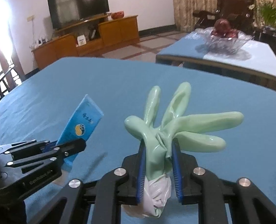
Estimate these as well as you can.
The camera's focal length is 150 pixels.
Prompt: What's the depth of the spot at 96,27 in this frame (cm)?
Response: Depth: 257.4 cm.

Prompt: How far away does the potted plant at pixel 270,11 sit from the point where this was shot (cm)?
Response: Roughly 98.2 cm from the viewpoint.

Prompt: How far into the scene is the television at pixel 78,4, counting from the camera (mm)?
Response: Roughly 2065 mm.

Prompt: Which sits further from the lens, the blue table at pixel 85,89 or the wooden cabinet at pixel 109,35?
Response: Farther: the wooden cabinet

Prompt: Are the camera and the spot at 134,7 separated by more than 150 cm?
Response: Yes

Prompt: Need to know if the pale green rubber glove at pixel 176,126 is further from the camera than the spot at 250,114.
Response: No

